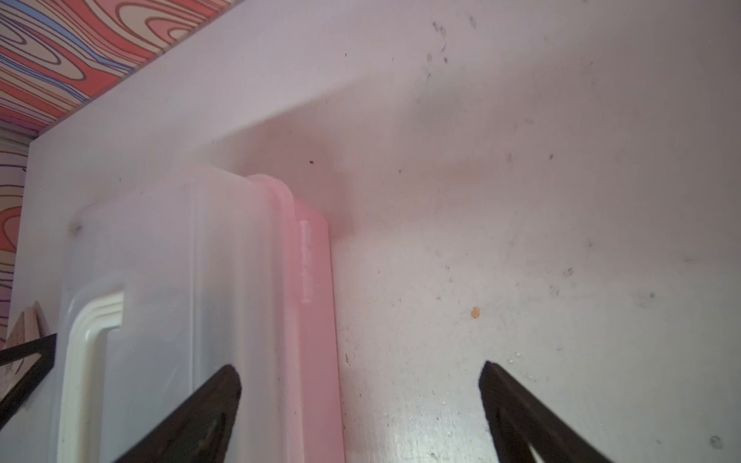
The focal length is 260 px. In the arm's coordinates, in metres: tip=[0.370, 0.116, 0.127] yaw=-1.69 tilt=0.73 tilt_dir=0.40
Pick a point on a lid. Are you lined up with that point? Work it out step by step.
Lid: pixel (180, 261)
Spot straight below the gripper: (415, 321)
Gap right in the picture ≈ -0.100 m
Gap up in the picture ≈ 0.041 m
Picture right, in the arm's axes = (cos(yaw), sin(yaw)) = (cos(-1.69), sin(-1.69)) = (-0.119, -0.993)
Picture up, in the arm's axes = (-sin(yaw), cos(yaw)) = (0.993, -0.119)
Move = gap right * picture right + gap up * picture up = -0.100 * (-0.119, -0.993) + 0.041 * (0.993, -0.119) = (0.053, 0.094) m
New position = tip + move = (0.370, 0.116) + (0.053, 0.094) = (0.423, 0.210) m
Length of the move = sqrt(0.053^2 + 0.094^2) = 0.108 m
Lined up (within 0.02 m)? 0.108 >= 0.02, so no
